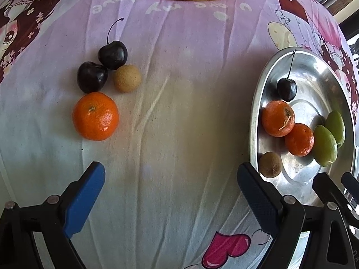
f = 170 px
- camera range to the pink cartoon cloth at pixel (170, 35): 6.8 inches
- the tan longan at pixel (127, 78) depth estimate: 5.6 inches
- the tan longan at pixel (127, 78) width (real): 1.0 inches
